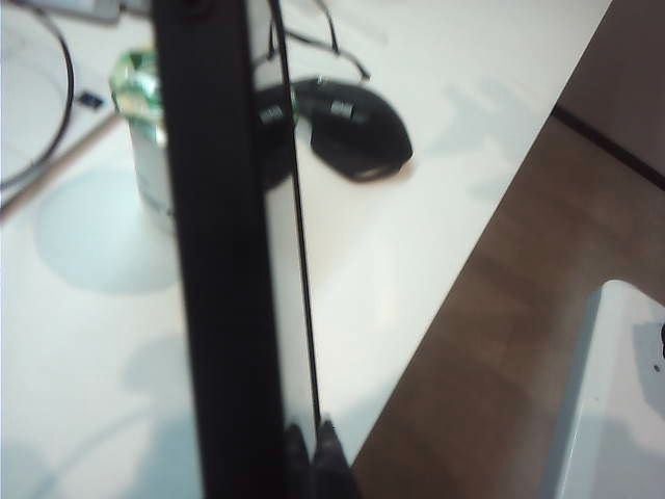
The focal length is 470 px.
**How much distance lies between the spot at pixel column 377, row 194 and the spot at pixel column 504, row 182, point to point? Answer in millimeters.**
142

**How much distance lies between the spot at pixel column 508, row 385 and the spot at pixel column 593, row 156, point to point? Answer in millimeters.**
1314

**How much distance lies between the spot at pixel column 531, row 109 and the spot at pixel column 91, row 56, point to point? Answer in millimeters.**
446

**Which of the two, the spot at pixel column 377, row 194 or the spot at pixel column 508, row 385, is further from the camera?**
spot at pixel column 508, row 385

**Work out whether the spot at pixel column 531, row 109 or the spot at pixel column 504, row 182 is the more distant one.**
spot at pixel column 531, row 109

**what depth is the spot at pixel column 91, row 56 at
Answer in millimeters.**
357

